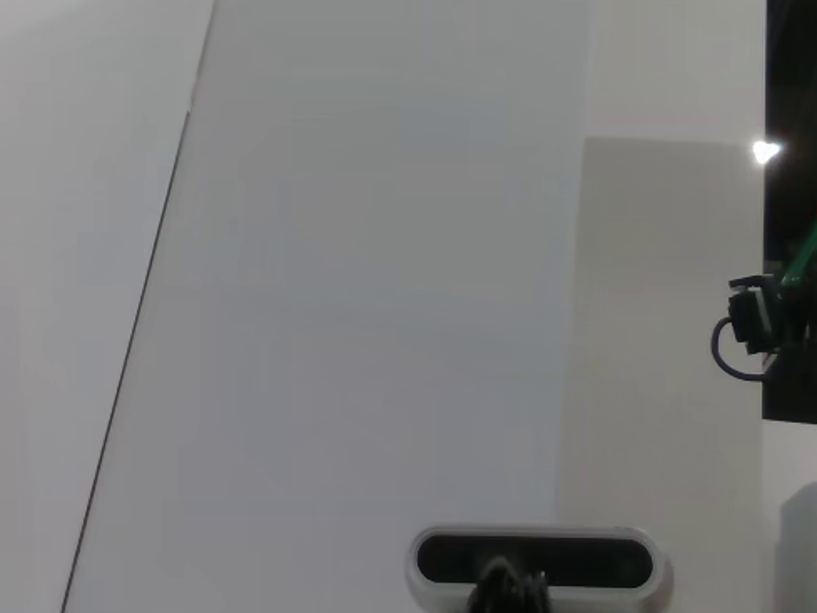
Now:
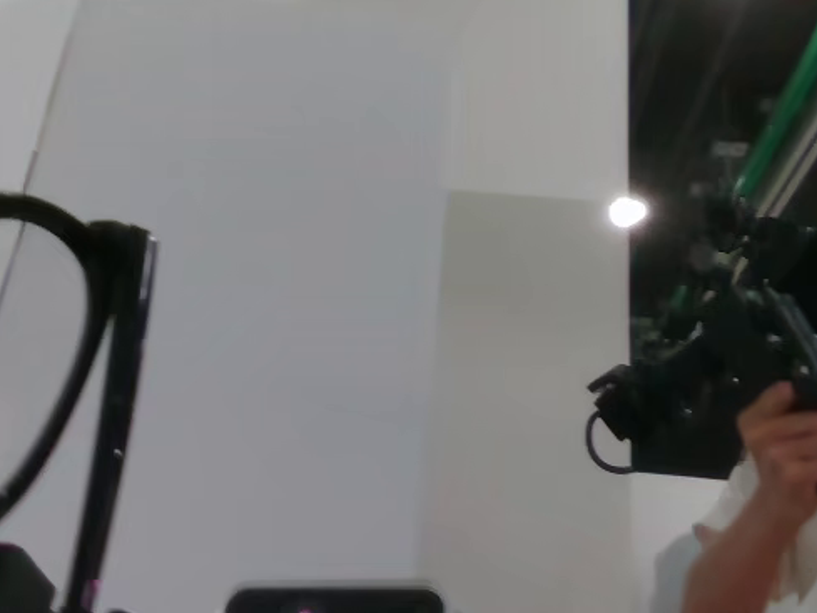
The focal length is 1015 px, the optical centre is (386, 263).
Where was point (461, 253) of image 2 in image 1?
[589, 198]
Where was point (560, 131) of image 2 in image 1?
[693, 71]
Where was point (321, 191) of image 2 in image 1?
[460, 146]
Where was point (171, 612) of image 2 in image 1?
[325, 547]
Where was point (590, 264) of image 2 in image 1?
[724, 209]
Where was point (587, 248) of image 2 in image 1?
[720, 192]
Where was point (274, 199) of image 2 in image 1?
[415, 155]
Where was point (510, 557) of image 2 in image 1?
[638, 501]
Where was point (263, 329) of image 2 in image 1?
[405, 282]
